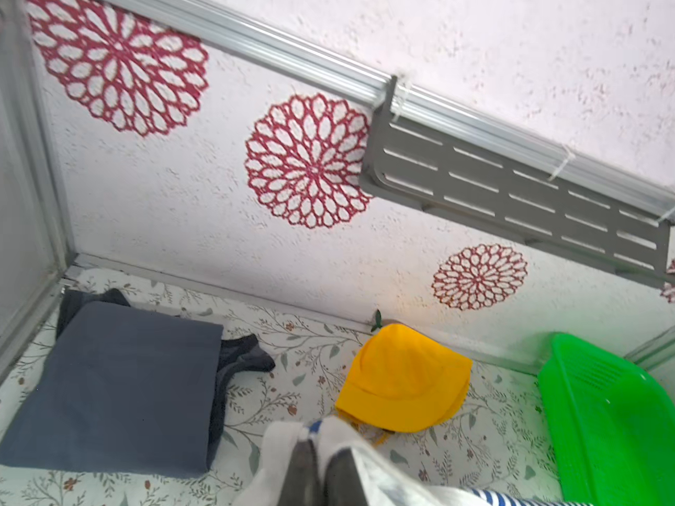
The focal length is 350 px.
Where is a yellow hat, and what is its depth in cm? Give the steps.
Location: (400, 379)
Opposite edges: (352, 361), (456, 413)
Apparent size = sqrt((456 - 352)**2 + (413 - 361)**2) = 116 px
True size ~ 19.8 cm
Distance from the camera = focal length * true size / apparent size = 350 * 19.8 / 116 = 59.7 cm
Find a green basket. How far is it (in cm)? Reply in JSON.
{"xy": [641, 466], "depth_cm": 68.9}
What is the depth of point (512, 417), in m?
0.664
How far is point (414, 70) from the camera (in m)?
0.427
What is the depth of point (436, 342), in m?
0.702
